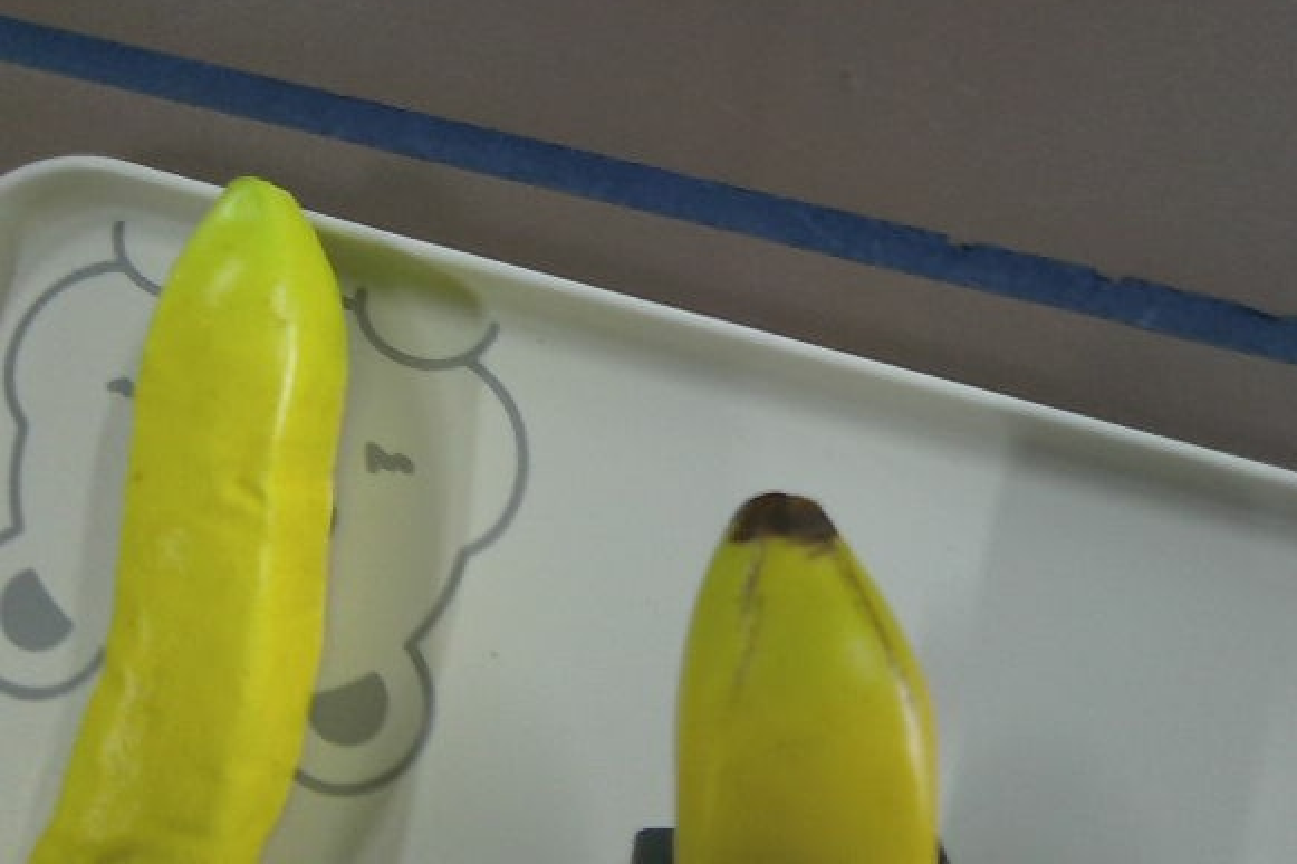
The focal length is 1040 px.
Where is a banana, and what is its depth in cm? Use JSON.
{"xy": [806, 742], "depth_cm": 12.5}
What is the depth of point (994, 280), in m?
0.215
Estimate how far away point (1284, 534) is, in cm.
20.4
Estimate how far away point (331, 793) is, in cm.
20.6
